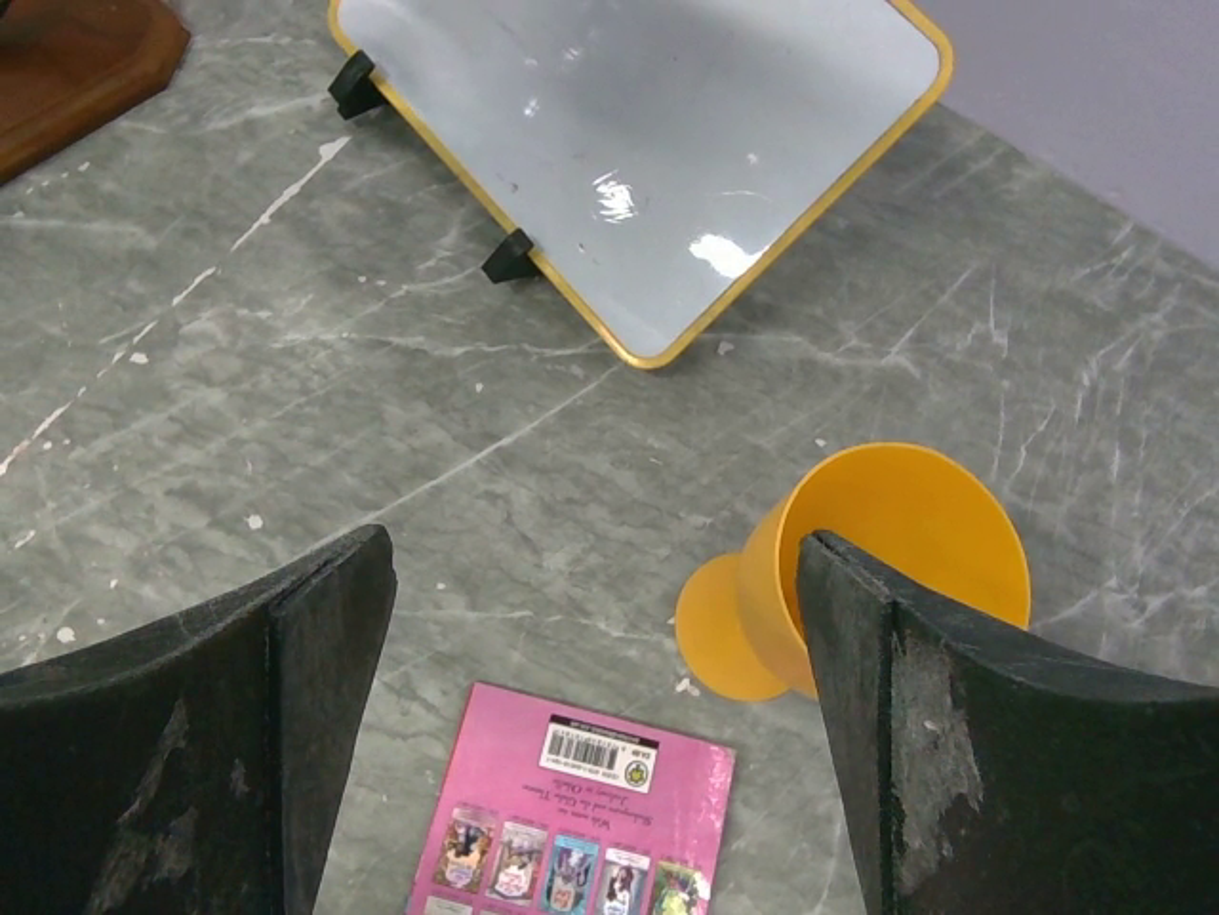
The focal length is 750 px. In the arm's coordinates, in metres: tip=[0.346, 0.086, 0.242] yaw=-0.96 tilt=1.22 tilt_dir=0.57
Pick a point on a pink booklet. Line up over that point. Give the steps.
Pink booklet: at (574, 811)
Going straight down, the gripper lands at: (567, 643)
Offset right in the image ≈ 0.005 m
Offset up in the image ≈ -0.075 m
Image right, in the arm's axes = (cos(yaw), sin(yaw)) = (cos(-0.96), sin(-0.96)) = (0.574, -0.819)
Image up, in the arm's axes = (-sin(yaw), cos(yaw)) = (0.819, 0.574)
Move = offset right · image right + offset up · image up = 0.005 · (0.574, -0.819) + (-0.075) · (0.819, 0.574) = (-0.059, -0.047) m
New position = tip + move = (0.346, 0.086) + (-0.059, -0.047) = (0.287, 0.039) m
Distance to move = √((-0.059)² + (-0.047)²) = 0.075 m
Lined up already (within 0.02 m)? 0.075 ≥ 0.02, so no
